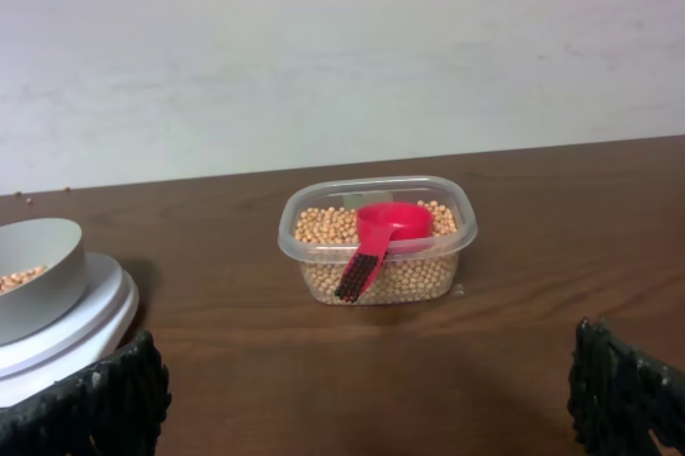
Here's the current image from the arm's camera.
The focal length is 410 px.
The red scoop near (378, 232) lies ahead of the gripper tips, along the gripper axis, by 208 mm.
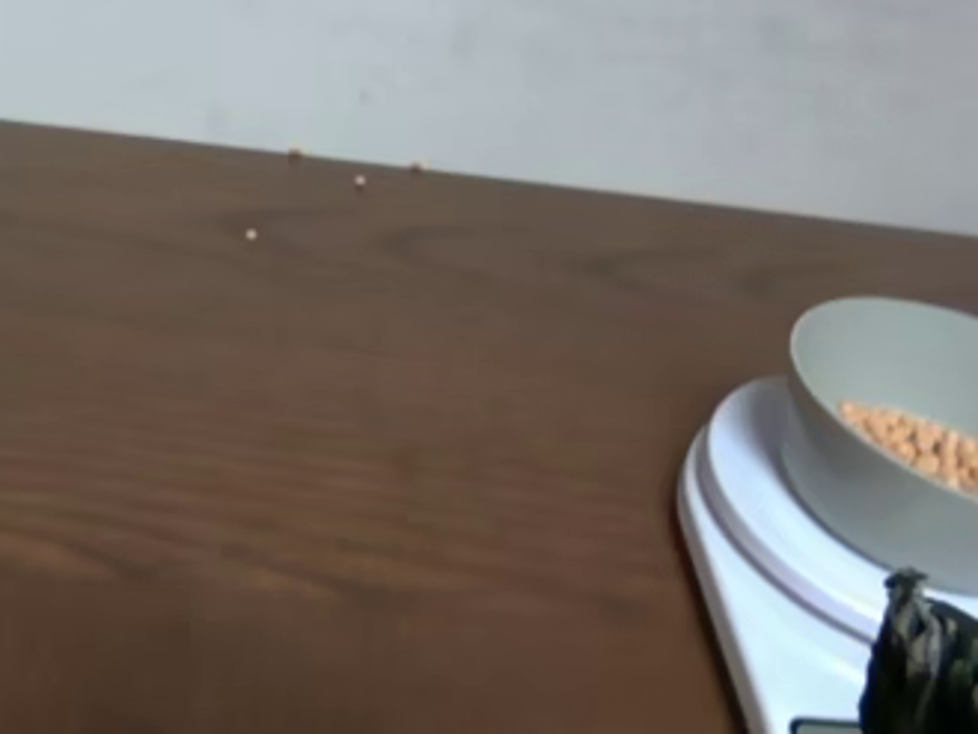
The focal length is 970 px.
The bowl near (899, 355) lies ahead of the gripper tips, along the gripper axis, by 258 mm.
